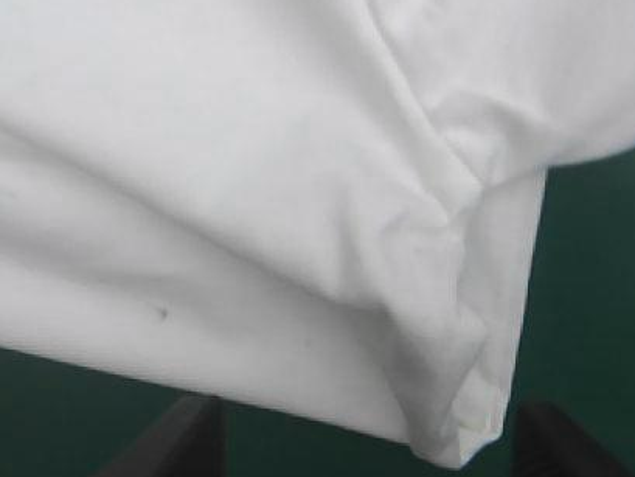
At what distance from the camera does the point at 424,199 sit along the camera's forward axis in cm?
16.7

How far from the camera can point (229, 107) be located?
0.170 meters

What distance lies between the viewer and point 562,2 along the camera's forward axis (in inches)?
5.85

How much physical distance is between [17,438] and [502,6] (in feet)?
0.552

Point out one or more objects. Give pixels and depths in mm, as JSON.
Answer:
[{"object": "T-shirt", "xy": [253, 149], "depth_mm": 172}]

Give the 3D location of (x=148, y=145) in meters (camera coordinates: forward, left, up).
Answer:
(0.176, 0.038, 0.021)

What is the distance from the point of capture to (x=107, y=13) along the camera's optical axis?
16.9 centimetres

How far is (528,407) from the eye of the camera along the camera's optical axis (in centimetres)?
11.4

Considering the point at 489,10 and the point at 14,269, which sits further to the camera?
the point at 14,269

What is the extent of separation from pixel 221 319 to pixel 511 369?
71 millimetres

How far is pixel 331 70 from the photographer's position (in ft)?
0.537

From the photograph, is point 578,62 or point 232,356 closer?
point 578,62

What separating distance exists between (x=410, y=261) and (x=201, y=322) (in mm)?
55

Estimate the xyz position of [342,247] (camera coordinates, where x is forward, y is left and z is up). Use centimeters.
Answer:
(17.4, -0.6, -0.2)

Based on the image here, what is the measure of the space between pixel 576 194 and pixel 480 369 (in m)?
0.047

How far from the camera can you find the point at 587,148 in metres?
0.155

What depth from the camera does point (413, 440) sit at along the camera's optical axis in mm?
189
